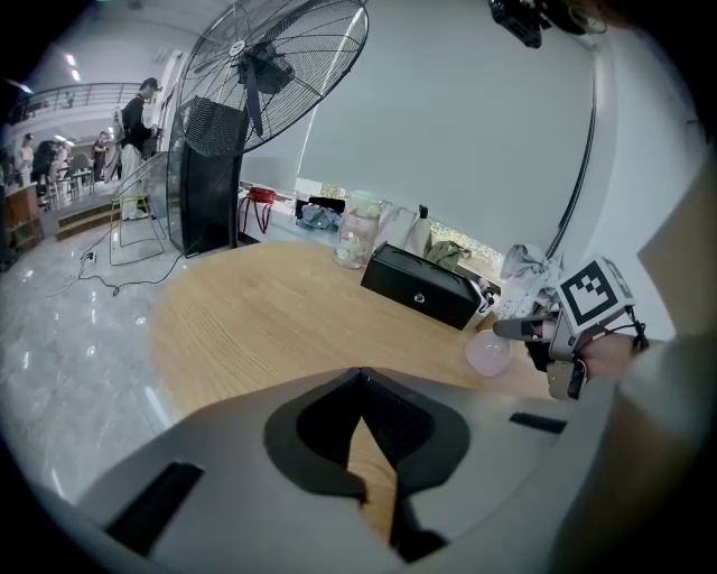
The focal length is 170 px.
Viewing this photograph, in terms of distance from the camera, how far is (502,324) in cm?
20.9

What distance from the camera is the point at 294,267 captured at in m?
0.347

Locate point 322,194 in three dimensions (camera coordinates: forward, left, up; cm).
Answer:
(110.8, 26.0, 65.8)

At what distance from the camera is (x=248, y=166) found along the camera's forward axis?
1176 mm

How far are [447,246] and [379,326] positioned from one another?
26.27 inches

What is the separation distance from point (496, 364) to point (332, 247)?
1.636 ft

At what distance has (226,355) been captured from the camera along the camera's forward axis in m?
0.147

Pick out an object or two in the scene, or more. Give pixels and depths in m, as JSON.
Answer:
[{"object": "container", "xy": [491, 352], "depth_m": 0.225}]

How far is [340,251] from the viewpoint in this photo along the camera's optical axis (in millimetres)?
405

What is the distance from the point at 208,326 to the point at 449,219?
108.5 cm

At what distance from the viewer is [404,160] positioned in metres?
0.812

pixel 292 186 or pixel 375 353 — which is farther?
pixel 292 186

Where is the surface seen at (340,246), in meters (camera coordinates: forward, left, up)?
(0.401, 0.045, 0.098)

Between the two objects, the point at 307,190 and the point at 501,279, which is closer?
the point at 501,279

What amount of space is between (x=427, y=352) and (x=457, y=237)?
0.931 meters

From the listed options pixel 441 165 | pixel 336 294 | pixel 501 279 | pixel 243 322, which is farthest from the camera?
pixel 501 279

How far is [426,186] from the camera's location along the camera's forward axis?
2.739 ft

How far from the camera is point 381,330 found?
263mm
